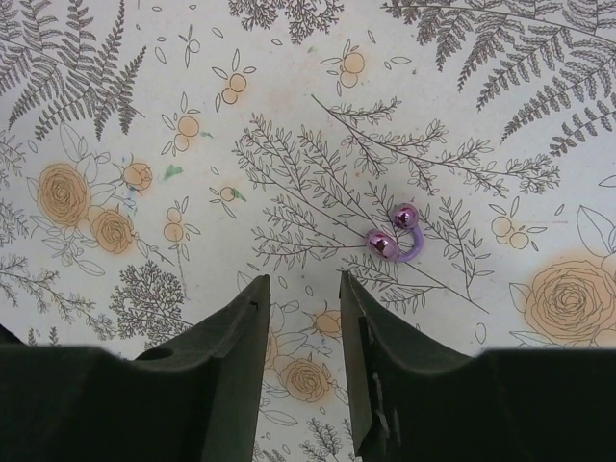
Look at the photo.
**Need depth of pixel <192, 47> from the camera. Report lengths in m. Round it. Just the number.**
0.20

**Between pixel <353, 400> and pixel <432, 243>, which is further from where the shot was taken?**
pixel <432, 243>

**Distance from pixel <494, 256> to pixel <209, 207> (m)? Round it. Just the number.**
0.15

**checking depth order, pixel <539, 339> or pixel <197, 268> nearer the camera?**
pixel <539, 339>

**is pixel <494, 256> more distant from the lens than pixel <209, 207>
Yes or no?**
no

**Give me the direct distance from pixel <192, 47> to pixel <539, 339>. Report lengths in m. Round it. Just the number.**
0.23

